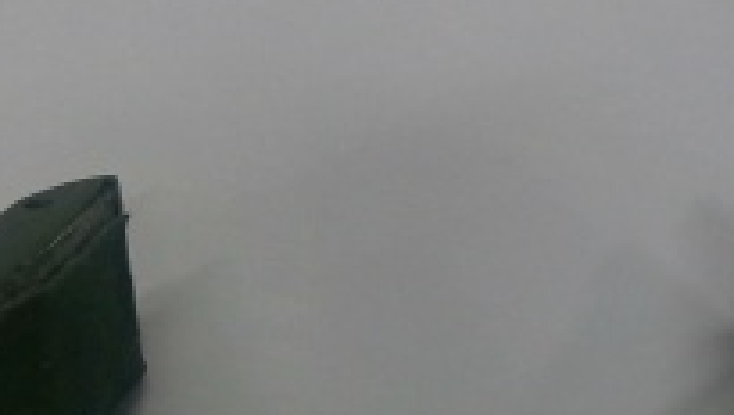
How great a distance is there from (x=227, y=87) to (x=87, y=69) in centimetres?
2.4

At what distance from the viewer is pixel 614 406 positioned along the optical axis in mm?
98

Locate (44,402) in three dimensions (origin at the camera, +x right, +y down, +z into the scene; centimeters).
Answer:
(-2.8, 1.7, 6.8)

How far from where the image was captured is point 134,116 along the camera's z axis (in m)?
0.13

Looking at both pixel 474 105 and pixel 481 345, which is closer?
pixel 481 345

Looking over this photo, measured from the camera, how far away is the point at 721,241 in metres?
0.11

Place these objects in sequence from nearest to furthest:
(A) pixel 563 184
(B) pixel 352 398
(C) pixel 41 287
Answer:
(C) pixel 41 287 < (B) pixel 352 398 < (A) pixel 563 184

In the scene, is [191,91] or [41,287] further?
[191,91]

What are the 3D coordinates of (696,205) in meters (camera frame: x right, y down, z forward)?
(0.050, 0.000, 0.116)

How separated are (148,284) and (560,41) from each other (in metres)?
0.08

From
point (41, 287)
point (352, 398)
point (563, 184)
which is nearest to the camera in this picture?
point (41, 287)

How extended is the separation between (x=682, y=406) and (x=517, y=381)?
0.070ft

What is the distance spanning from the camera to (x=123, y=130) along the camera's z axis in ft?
0.41

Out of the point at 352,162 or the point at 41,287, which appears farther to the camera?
the point at 352,162

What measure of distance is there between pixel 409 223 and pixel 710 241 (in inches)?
1.75

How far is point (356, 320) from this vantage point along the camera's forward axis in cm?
10.5

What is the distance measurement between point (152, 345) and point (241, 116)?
0.04 meters

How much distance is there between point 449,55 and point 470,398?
63 millimetres

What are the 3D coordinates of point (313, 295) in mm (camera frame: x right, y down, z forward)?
(-7, 12, 107)

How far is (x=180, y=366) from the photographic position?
100mm

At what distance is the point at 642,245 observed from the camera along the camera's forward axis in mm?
112

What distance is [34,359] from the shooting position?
67 millimetres

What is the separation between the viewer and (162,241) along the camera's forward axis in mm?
113
